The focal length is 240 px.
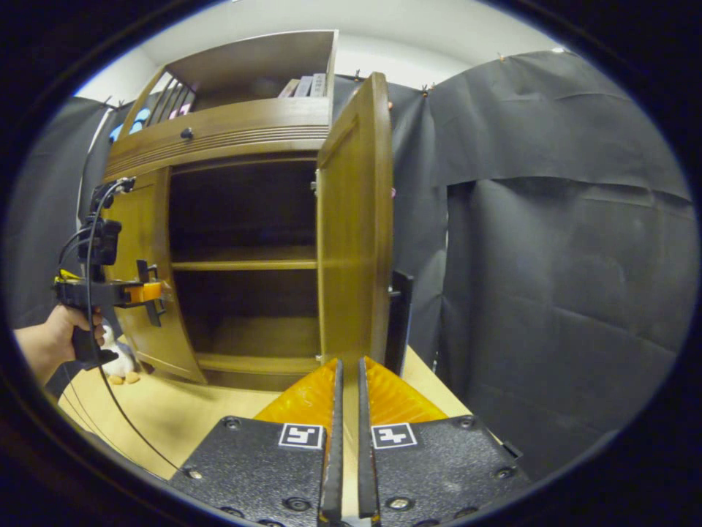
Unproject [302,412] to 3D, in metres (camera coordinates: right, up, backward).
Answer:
(-0.021, -0.072, -0.080)

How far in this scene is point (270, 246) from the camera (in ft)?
2.035

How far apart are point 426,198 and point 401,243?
0.964 feet

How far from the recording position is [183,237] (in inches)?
24.05

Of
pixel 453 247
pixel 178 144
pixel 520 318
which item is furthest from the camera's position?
pixel 453 247

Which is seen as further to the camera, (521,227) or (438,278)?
(438,278)

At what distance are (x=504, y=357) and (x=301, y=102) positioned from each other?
39.80 inches

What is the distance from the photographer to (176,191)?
0.567 metres

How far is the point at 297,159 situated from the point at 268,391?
656 millimetres

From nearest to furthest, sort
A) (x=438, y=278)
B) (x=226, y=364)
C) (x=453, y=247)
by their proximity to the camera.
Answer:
(x=226, y=364)
(x=453, y=247)
(x=438, y=278)

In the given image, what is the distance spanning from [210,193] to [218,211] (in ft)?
0.240

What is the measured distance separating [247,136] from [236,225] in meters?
0.359

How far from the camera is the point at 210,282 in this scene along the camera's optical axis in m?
0.722

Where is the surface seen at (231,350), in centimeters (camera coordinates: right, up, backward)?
(-34.5, -28.2, -57.1)

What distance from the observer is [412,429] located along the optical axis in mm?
61

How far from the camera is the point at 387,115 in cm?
13.1

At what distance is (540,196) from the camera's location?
494 millimetres

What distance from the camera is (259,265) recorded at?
16.20 inches

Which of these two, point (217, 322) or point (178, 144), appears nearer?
point (178, 144)

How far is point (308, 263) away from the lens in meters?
0.432

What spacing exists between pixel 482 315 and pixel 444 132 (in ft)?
3.077

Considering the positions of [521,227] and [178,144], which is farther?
[521,227]

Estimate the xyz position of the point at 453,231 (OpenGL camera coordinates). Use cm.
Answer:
(47.8, 17.0, -101.1)
